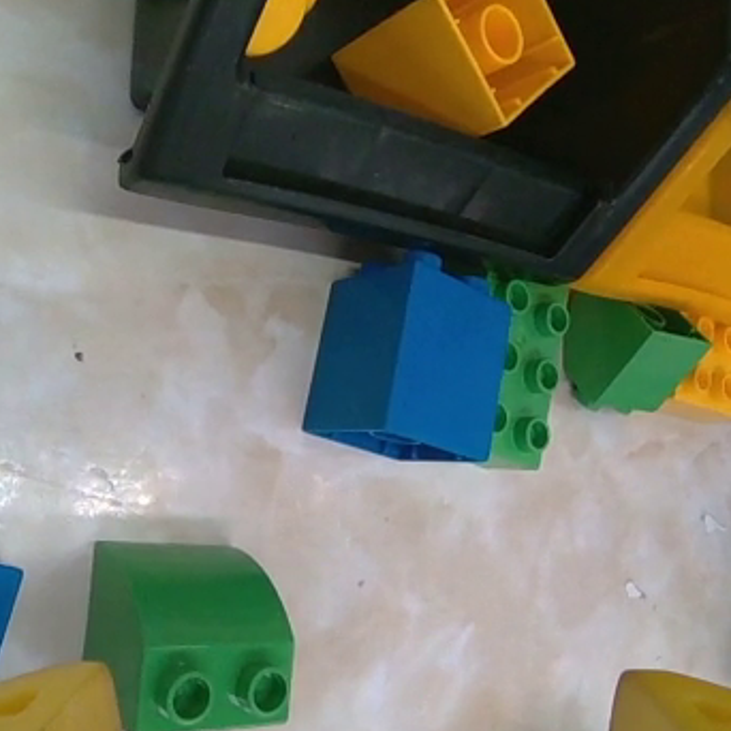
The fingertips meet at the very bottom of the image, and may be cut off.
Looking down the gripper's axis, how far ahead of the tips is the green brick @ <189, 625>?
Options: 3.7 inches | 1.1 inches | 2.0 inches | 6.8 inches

2.0 inches

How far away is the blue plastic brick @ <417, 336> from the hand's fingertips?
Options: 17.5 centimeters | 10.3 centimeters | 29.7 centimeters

10.3 centimeters

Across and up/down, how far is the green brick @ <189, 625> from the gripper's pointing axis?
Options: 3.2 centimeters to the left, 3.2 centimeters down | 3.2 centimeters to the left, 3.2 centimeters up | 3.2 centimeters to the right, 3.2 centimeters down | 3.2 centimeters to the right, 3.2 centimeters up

3.2 centimeters to the left, 3.2 centimeters down

